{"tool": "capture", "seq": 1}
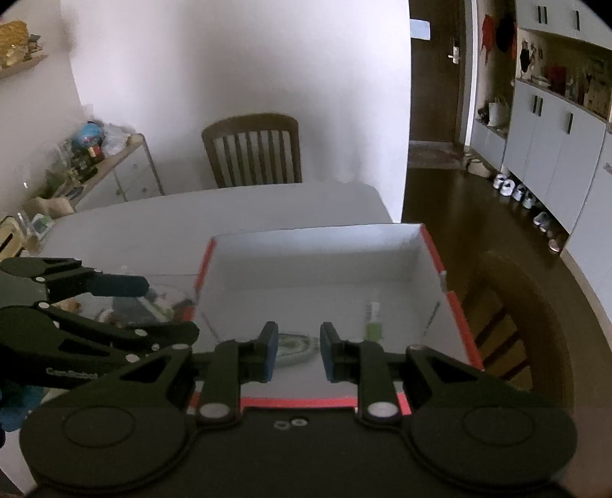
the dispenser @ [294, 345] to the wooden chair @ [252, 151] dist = 43.8 inches
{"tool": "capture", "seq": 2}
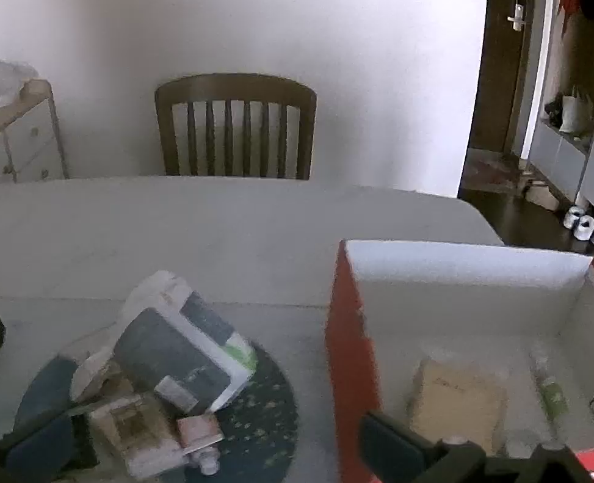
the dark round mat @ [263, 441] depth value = 13.0 inches
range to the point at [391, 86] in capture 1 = 40.1 inches
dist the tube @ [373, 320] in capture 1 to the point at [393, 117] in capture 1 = 43.4 inches
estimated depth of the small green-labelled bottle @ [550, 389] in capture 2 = 14.4 inches
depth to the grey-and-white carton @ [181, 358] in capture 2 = 13.4 inches
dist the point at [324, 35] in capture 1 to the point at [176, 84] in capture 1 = 26.7 inches
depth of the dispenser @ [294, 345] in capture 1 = 13.3 inches
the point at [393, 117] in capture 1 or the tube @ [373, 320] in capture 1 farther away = The point at [393, 117] in capture 1
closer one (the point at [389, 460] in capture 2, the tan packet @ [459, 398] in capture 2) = The point at [389, 460] in capture 2
